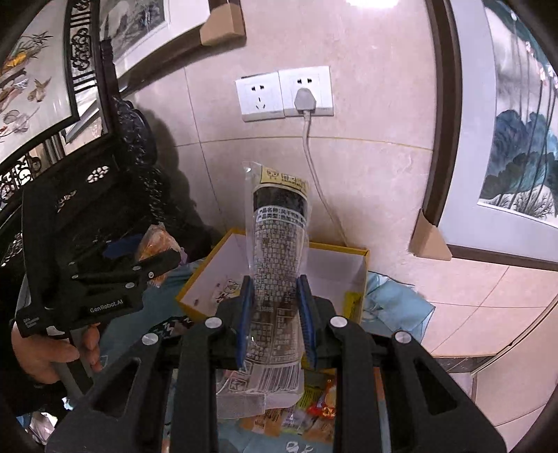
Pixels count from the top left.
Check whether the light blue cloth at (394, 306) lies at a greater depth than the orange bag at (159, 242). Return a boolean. True
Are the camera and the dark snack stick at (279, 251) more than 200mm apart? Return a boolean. False
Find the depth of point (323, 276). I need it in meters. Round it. About 0.49m from the camera.
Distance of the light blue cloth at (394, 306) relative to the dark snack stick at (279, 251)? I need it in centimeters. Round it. Straight line: 40cm.
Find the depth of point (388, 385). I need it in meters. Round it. Maybe 0.05m.
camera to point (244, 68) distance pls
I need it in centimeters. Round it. Around 31cm.
